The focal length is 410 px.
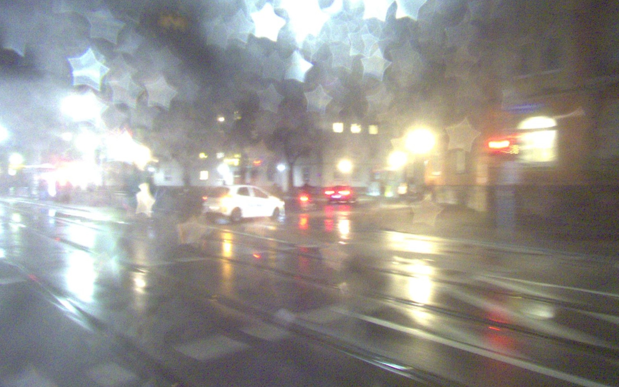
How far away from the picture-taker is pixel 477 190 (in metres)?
23.0

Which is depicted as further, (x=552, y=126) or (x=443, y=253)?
(x=552, y=126)

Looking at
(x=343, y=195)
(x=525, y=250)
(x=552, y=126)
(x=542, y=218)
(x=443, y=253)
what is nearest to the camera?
(x=443, y=253)

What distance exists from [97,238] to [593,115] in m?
19.0

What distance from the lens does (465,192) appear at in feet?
88.9

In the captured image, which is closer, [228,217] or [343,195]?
[228,217]

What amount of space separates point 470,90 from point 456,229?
14745mm

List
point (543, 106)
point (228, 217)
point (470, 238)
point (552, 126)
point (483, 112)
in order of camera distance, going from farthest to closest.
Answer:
point (483, 112), point (552, 126), point (228, 217), point (470, 238), point (543, 106)

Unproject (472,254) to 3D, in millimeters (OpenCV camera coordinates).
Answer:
(3536, 1274, 9287)

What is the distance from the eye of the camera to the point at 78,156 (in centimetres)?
6362

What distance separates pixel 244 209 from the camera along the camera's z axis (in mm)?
16203

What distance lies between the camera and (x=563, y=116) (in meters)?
18.2

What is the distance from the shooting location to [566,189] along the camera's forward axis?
53.5 ft

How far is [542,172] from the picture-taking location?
1881 centimetres

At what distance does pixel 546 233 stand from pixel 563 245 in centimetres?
209

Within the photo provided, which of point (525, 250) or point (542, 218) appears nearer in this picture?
point (525, 250)

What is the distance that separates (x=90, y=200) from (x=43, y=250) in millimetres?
17366

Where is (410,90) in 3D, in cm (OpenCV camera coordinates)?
(590, -590, 2451)

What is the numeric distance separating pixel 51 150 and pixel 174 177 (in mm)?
19268

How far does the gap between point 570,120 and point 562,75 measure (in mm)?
1905

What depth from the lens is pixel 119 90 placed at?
232 ft

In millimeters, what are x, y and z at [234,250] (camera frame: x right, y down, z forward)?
(-2883, 2127, 15745)

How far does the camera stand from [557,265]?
8.19 metres
